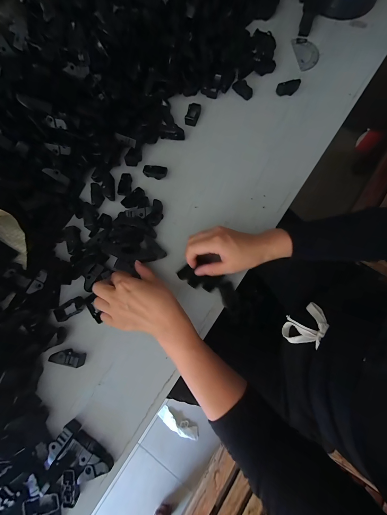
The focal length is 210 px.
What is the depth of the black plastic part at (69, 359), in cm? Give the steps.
Opposite edges: (50, 355), (84, 363)
Real size ~ 5.4 cm
Size in the image = sqrt((84 - 50)**2 + (363 - 355)**2) = 35 px
Depth = focal length * real size / size in the image = 210 * 5.4 / 35 = 32.4 cm
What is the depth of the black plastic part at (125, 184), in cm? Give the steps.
Opposite edges: (126, 173), (123, 195)
Real size ~ 4.2 cm
Size in the image = sqrt((126 - 123)**2 + (195 - 173)**2) = 22 px
Depth = focal length * real size / size in the image = 210 * 4.2 / 22 = 40.1 cm
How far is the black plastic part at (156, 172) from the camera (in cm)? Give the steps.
Opposite edges: (142, 169), (167, 174)
Real size ~ 4.6 cm
Size in the image = sqrt((167 - 142)**2 + (174 - 169)**2) = 25 px
Depth = focal length * real size / size in the image = 210 * 4.6 / 25 = 38.6 cm
